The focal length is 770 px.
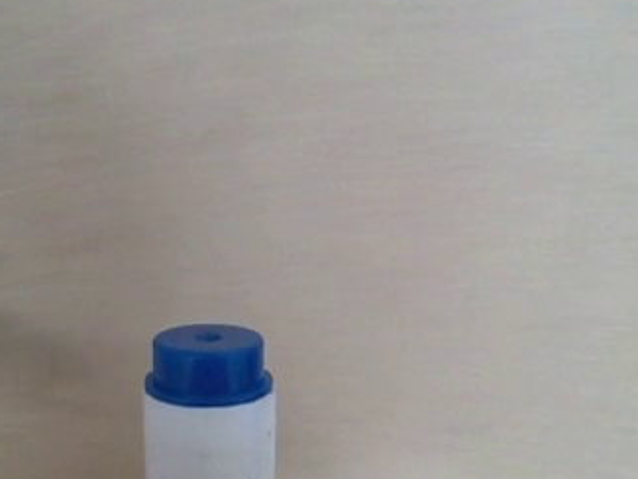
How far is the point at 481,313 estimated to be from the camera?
11.7 cm

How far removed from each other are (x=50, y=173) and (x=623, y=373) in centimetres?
9.2

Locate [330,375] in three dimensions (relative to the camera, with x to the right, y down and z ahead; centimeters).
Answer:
(0.2, 1.9, 10.9)

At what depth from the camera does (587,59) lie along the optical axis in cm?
12.0

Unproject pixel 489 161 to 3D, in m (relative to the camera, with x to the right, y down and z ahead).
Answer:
(0.024, -0.011, 0.116)

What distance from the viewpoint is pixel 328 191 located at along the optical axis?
107 millimetres

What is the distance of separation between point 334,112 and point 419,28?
0.017m

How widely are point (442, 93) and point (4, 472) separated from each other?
7.9 centimetres

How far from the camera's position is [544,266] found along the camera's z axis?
0.120 meters

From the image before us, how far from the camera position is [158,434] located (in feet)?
0.246

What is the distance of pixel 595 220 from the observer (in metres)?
0.122

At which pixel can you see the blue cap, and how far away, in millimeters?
[209, 364], 74 millimeters

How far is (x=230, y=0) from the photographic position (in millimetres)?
101

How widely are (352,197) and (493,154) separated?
0.022 m

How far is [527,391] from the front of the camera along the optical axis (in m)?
0.120
